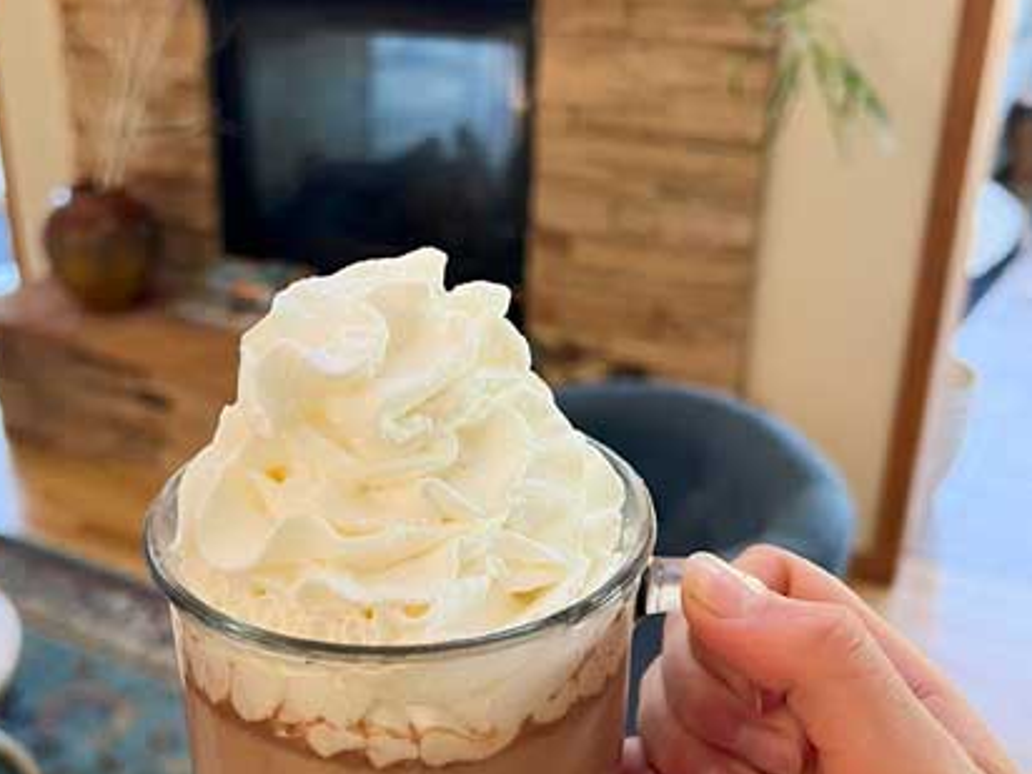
Input: I'd like to know the width of the whipped cream swirl. Tell me briefly.
Output: Probably around 7.7cm.
